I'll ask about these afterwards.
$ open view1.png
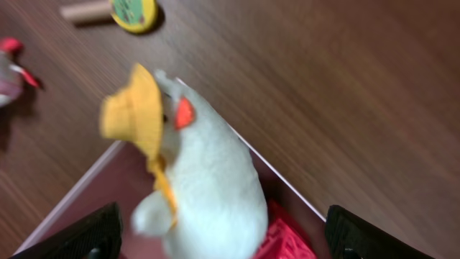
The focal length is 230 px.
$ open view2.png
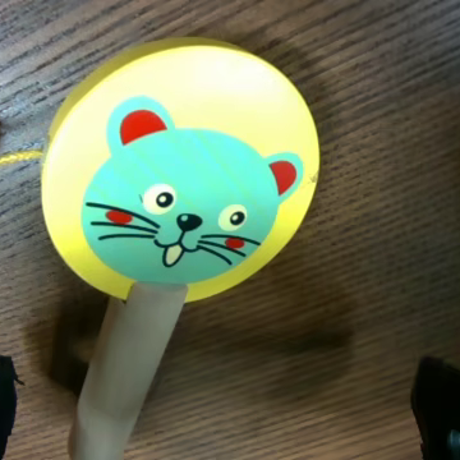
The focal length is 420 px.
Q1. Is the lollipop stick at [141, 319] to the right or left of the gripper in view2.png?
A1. left

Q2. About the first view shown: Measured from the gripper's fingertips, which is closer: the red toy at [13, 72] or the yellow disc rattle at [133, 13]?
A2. yellow disc rattle

